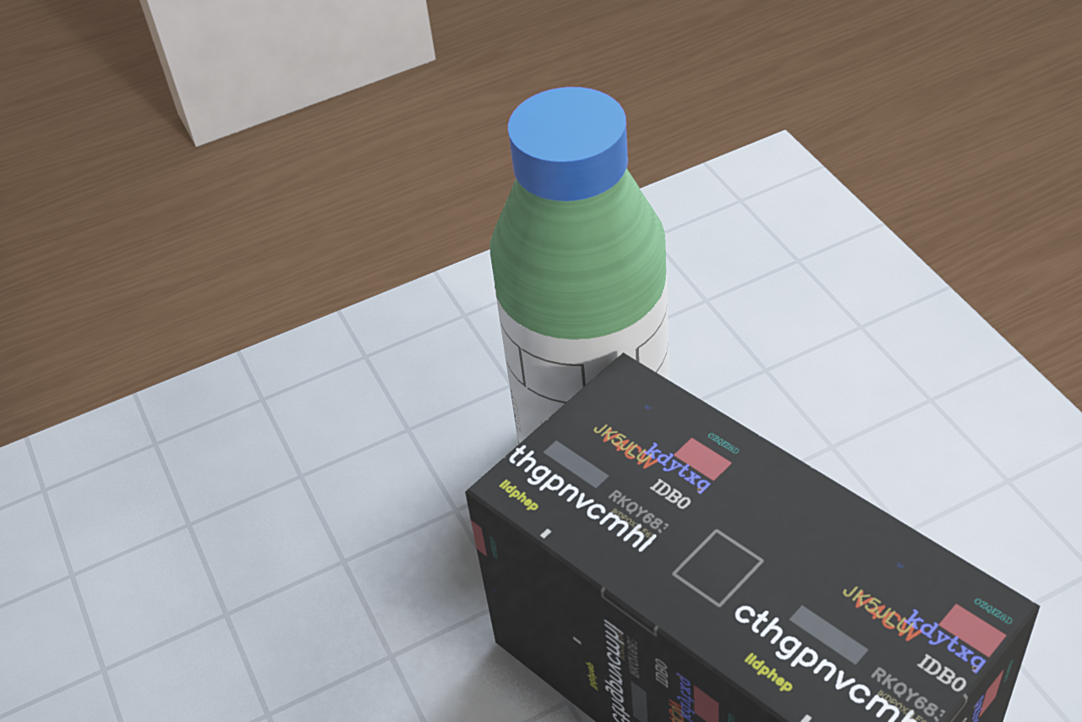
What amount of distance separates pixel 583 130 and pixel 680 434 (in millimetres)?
82

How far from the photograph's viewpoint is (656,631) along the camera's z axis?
33.1cm

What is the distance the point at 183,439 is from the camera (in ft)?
1.577

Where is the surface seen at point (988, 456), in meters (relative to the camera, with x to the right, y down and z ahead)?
(0.141, 0.030, 0.448)

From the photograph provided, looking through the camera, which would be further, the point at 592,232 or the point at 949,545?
the point at 949,545

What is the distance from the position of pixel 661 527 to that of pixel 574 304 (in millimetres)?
65

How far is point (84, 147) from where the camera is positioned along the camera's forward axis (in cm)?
168.5

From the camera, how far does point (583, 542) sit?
34.8 centimetres

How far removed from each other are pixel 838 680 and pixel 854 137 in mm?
1334

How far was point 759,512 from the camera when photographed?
1.147 feet

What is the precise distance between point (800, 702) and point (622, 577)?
52 mm

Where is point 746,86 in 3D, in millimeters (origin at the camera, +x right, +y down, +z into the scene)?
(240, -320, 1658)

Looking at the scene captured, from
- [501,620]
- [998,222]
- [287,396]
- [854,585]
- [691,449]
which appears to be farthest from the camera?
[998,222]

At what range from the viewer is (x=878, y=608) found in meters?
0.329

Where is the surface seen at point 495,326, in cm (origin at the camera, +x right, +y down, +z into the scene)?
(-1.6, -1.2, 50.4)

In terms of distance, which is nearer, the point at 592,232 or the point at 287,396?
the point at 592,232

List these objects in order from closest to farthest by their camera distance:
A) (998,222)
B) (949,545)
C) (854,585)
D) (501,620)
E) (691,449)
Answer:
1. (854,585)
2. (691,449)
3. (501,620)
4. (949,545)
5. (998,222)

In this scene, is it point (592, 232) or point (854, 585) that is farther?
point (592, 232)

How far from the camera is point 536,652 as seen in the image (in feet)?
1.302

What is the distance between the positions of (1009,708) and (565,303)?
0.165 metres

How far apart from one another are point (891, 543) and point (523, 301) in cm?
11.5

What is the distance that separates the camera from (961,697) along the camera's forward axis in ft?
1.024

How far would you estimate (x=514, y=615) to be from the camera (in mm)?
391
